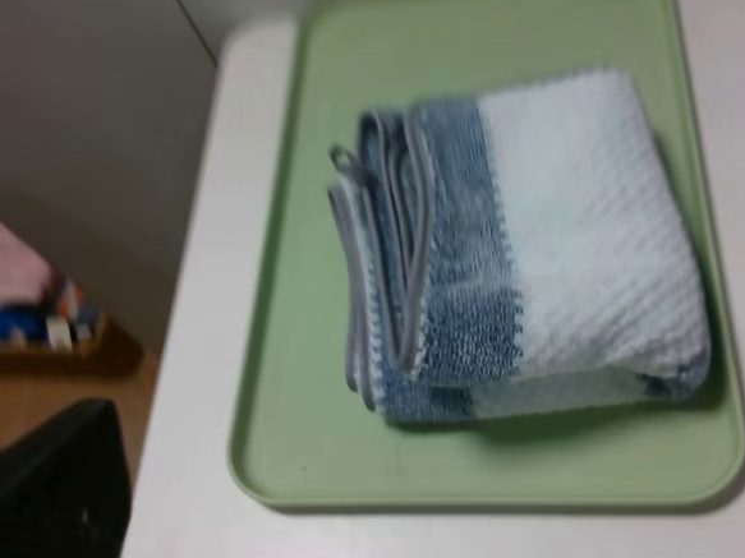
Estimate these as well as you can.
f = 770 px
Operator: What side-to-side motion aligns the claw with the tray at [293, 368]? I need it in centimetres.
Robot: 6.9 cm to the left
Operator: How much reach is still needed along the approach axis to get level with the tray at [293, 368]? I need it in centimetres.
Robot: 26.5 cm
